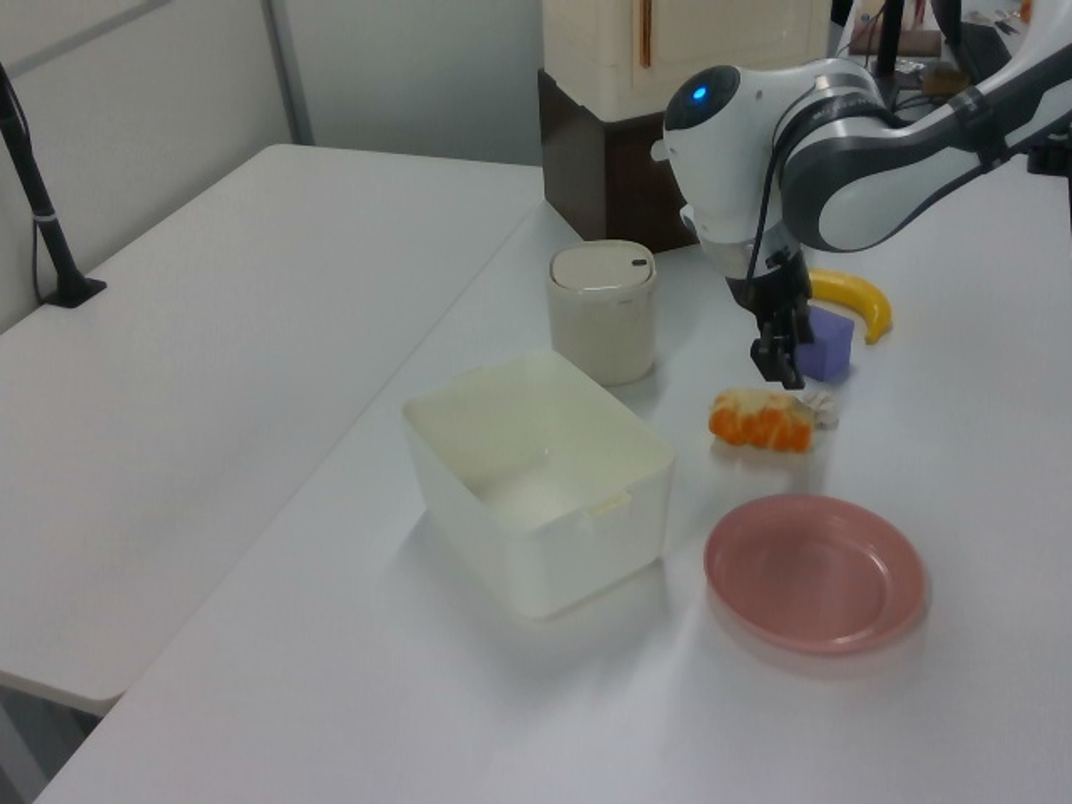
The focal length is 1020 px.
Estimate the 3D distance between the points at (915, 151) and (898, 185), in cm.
2.6
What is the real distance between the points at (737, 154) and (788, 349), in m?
0.250
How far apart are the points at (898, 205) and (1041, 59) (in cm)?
13.6
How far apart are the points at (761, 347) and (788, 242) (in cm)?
11.3
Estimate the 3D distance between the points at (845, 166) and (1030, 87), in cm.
13.6
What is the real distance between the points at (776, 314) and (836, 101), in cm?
23.4
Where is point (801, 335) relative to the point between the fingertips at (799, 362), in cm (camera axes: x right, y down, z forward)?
0.3, -2.9, 0.6
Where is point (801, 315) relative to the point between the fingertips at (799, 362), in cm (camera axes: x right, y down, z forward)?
-0.3, -4.8, -1.8
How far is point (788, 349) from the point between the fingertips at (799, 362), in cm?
7.2
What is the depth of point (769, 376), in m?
1.021
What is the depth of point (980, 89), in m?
0.745
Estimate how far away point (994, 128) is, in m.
0.745
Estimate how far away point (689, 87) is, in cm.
84.9
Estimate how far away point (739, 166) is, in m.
0.844
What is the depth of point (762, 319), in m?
0.985
